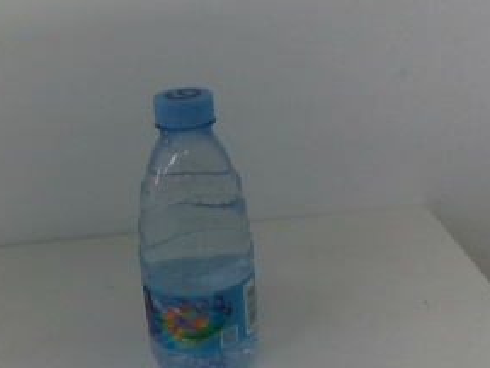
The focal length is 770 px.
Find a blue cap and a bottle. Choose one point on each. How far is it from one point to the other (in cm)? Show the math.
Blue cap: at (181, 104), depth: about 38.9 cm
Bottle: at (196, 261), depth: about 41.5 cm
Difference across the image: about 8.0 cm
Depth difference = 41.5 - 38.9 = 2.6 cm
Total distance = sqrt(difference across the image^2 + depth difference^2) = sqrt(8.0^2 + 2.6^2) = 8.4 cm
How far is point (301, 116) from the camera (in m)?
0.619
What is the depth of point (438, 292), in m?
0.523
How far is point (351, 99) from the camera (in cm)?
61.2
